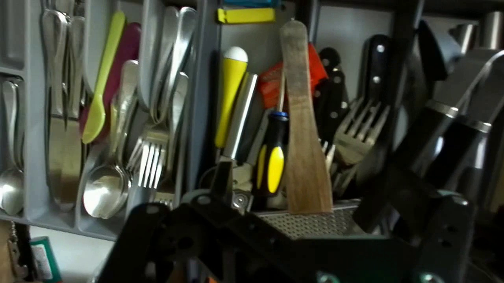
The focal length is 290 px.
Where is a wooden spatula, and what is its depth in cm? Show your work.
Pixel: (308, 157)
Edge pixels: (296, 21), (310, 213)
Size in the image = √((310 − 296)² + (213 − 21)²) = 193 px
Physical size ≈ 20.7 cm
Depth = focal length × physical size ÷ size in the image = 290 × 20.7 ÷ 193 = 31.1 cm
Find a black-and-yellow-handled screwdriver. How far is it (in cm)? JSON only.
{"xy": [272, 161], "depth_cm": 31.0}
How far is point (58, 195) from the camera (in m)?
0.381
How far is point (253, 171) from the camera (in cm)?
33.6
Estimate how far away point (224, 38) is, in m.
0.332
